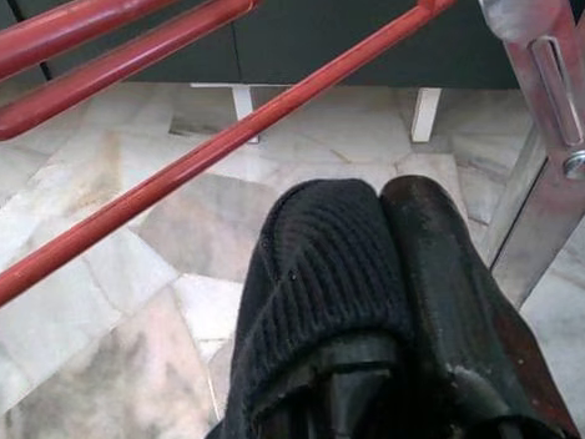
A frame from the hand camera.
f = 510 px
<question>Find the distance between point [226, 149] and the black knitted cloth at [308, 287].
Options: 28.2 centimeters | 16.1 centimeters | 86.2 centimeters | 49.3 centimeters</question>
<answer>16.1 centimeters</answer>
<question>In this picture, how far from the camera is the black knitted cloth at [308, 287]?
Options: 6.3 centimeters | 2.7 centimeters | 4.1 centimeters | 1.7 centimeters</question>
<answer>6.3 centimeters</answer>
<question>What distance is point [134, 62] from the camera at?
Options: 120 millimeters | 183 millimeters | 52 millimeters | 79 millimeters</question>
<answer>183 millimeters</answer>
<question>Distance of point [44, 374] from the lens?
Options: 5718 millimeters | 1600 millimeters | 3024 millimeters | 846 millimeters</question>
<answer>846 millimeters</answer>
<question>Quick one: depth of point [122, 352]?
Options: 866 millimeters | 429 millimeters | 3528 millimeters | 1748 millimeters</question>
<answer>866 millimeters</answer>
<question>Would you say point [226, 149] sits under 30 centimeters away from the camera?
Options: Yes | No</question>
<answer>Yes</answer>
